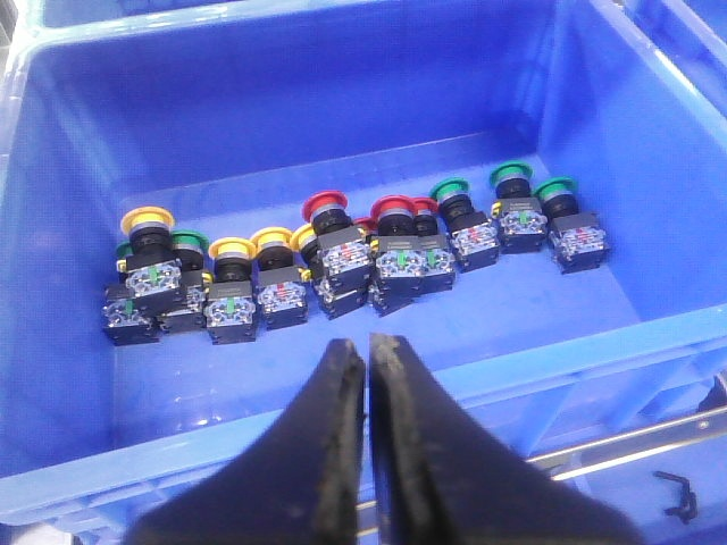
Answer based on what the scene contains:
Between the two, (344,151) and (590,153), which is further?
(344,151)

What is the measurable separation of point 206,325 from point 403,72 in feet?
0.878

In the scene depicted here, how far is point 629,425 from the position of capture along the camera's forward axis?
37.6cm

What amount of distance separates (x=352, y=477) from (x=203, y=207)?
43.9cm

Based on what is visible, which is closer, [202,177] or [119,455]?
[119,455]

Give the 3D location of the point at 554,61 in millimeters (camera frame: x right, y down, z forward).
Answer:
(165, -160, 484)

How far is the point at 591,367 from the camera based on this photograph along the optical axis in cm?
24.7

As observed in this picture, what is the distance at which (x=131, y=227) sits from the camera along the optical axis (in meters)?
0.422

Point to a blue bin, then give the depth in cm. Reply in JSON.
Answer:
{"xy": [67, 375], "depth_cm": 33.7}

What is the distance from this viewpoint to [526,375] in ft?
0.801

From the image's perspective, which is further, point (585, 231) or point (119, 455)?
point (585, 231)

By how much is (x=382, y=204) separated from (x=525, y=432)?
0.645 ft

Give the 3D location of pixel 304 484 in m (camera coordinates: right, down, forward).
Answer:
(-0.007, 0.028, 0.067)

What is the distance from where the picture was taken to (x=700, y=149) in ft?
1.121

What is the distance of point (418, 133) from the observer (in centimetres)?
54.4

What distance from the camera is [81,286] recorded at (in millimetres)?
386

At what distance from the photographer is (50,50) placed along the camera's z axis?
1.293ft

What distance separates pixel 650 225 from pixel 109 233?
42.2 centimetres
